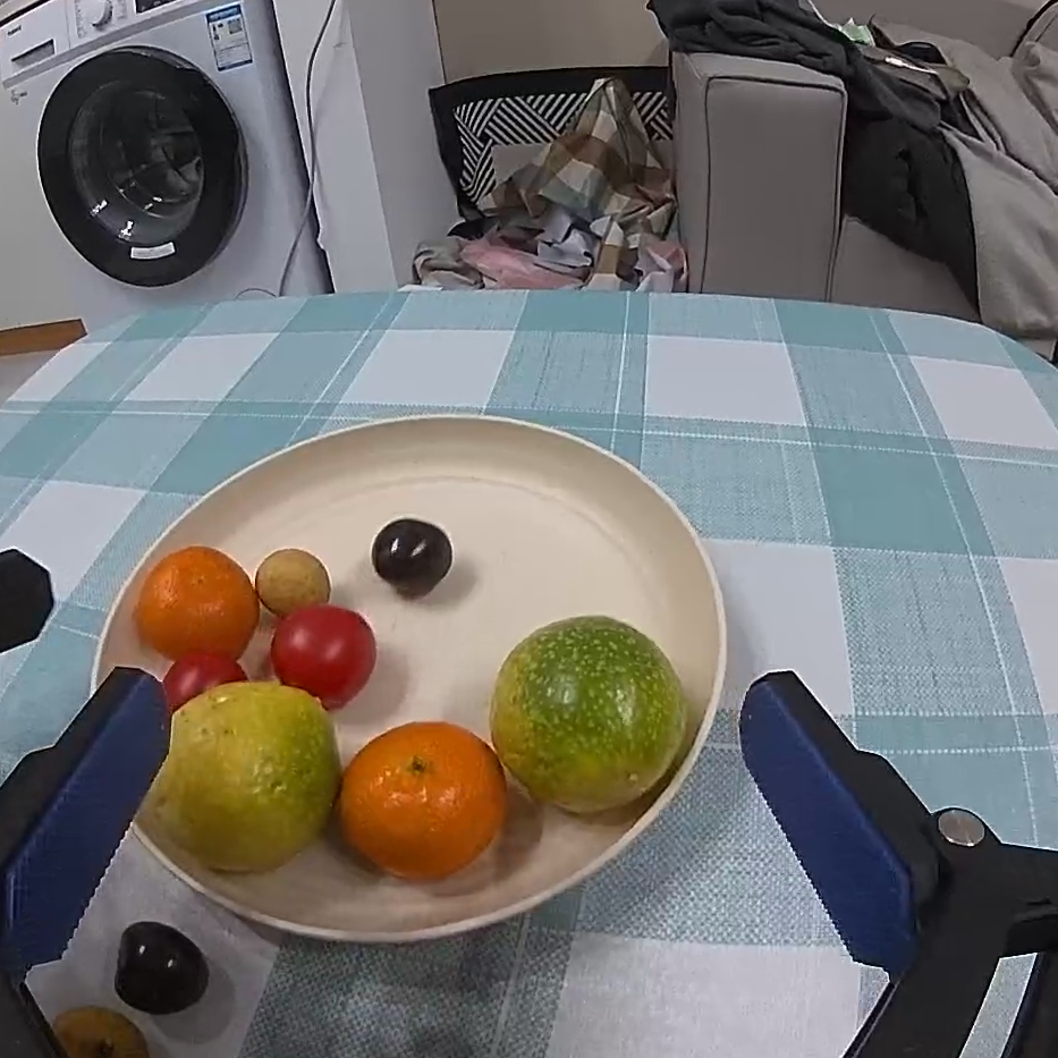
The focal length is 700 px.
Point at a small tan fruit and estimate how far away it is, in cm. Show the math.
Position in the image: (294, 580)
Edge pixels: (257, 591), (326, 569)
Span in pixels = √((326 - 257)² + (591 - 569)²) = 72 px
Real span ≈ 2.4 cm
Depth = focal length × real span / span in pixels = 700 × 2.4 / 72 = 23.3 cm
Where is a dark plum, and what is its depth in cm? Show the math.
Position in the image: (411, 555)
Edge pixels: (384, 527), (439, 582)
Span in pixels = √((439 - 384)² + (582 - 527)²) = 78 px
Real span ≈ 2.6 cm
Depth = focal length × real span / span in pixels = 700 × 2.6 / 78 = 23.3 cm
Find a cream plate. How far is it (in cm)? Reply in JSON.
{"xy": [536, 475], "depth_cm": 26.1}
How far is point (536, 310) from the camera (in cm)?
39.4
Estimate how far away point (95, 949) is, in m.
0.15
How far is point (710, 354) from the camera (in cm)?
33.8
